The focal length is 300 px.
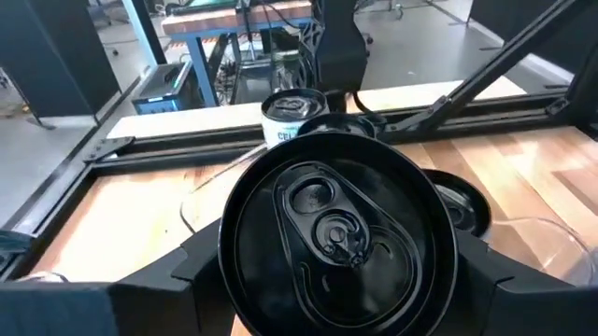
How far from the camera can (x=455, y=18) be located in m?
3.56

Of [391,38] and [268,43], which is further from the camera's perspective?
[391,38]

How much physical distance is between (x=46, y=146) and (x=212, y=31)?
1.89 m

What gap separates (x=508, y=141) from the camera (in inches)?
17.06

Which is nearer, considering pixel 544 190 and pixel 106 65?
pixel 544 190

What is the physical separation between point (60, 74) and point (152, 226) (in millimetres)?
2616

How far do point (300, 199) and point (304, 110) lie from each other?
189 mm

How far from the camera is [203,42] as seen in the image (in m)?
1.48

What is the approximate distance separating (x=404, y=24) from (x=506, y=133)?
3692 mm

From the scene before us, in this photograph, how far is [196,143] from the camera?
49.7cm

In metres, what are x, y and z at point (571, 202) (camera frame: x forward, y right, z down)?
(0.339, 0.306, 0.036)

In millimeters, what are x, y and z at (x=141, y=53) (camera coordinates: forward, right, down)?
(3601, -1911, -1403)

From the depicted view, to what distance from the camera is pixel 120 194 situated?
42.8 cm

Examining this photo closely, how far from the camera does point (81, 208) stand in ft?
1.36

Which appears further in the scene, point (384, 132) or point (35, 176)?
point (35, 176)

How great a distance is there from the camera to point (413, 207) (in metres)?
0.08

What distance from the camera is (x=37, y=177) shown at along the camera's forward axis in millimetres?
1981
